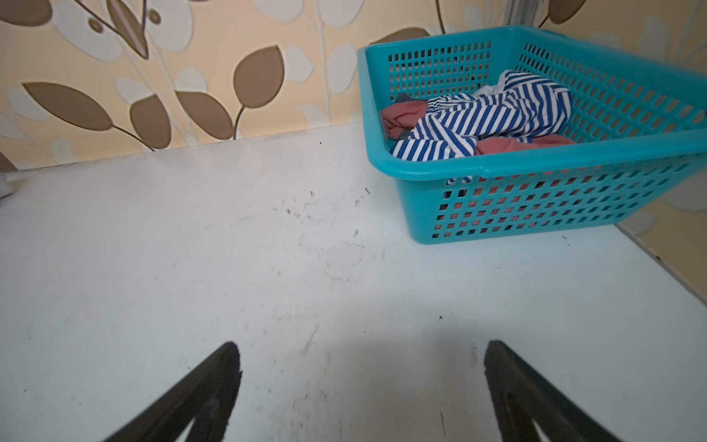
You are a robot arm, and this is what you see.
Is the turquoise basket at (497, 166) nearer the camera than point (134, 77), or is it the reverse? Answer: turquoise basket at (497, 166)
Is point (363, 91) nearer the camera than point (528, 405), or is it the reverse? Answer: point (528, 405)
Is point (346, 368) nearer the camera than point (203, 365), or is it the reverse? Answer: point (203, 365)
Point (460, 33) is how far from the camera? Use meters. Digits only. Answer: 0.380
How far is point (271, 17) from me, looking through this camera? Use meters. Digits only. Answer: 0.381
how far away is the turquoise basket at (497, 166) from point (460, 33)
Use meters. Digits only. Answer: 0.345
